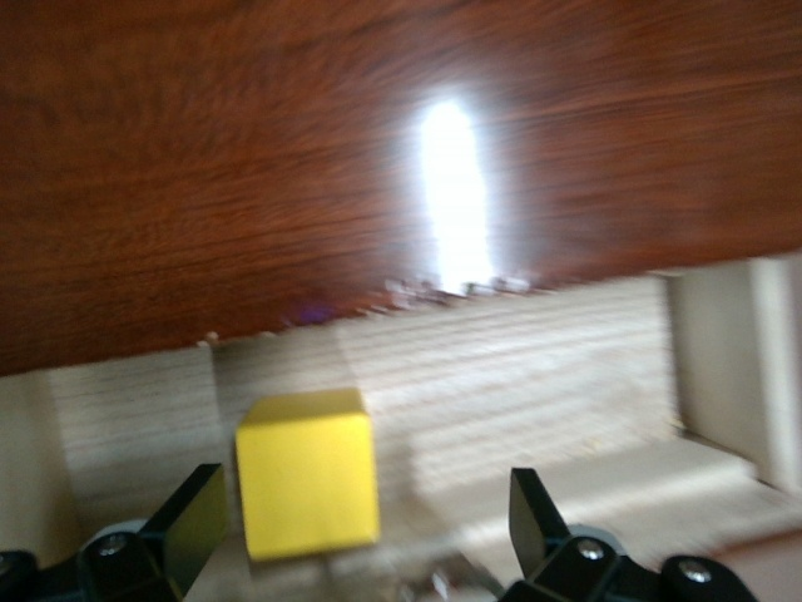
Estimate the yellow block located at <307, 470>'s real width, not how big it looks in the image.
48 millimetres
